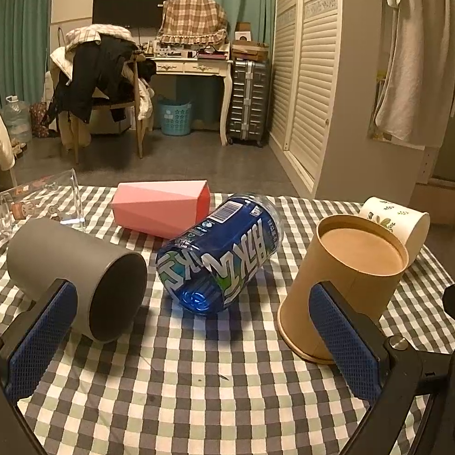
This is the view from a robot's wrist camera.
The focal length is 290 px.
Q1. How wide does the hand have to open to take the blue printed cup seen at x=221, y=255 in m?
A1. ~0.060 meters

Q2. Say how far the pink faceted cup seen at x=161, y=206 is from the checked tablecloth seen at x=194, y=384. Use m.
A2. ~0.173 meters

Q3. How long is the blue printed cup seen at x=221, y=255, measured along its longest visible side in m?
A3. ~0.117 meters

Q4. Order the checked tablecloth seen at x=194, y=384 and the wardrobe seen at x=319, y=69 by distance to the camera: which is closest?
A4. the checked tablecloth

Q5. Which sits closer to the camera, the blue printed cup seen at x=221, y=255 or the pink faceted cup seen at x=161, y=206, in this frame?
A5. the blue printed cup

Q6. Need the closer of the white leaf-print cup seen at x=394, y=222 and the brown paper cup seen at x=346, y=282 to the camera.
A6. the brown paper cup

